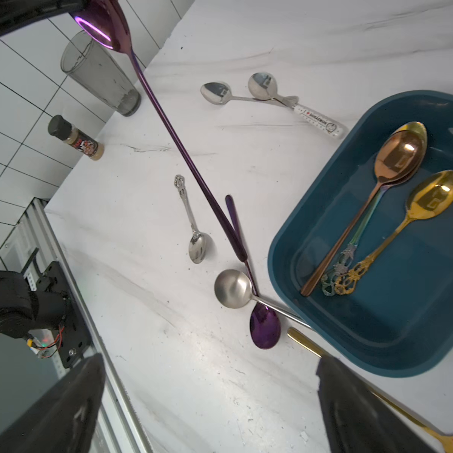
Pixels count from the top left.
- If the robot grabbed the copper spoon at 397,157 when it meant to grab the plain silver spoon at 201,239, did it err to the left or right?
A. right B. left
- A.
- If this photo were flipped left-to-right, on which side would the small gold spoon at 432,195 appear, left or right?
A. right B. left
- B.
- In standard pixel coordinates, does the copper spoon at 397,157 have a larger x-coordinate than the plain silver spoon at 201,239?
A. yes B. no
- A.
